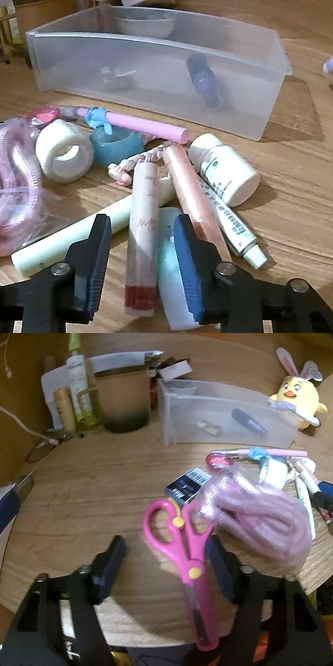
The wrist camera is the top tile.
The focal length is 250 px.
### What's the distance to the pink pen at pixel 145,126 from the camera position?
Its depth is about 16.0 centimeters.

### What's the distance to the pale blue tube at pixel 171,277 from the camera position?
Its depth is about 11.2 centimeters.

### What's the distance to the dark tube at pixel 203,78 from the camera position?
Its depth is about 18.8 centimeters.

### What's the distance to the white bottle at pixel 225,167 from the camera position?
Its depth is about 14.6 centimeters.

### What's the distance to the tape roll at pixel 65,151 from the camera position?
Its depth is about 15.8 centimeters.

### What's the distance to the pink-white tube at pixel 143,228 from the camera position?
Its depth is about 12.1 centimeters.

